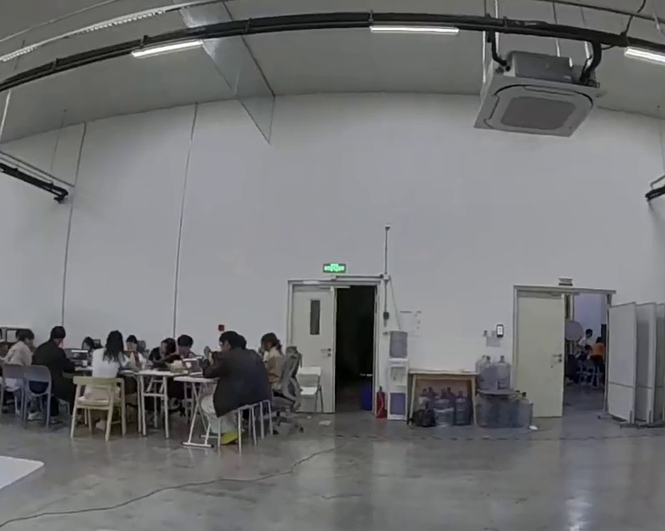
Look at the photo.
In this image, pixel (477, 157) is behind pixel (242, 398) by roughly 2.75 m.
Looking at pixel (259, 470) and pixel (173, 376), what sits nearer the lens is pixel (259, 470).
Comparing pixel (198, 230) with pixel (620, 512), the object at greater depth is pixel (198, 230).
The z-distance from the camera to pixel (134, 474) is 3.56 m.
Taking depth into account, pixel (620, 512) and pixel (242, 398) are 3.72 m apart.
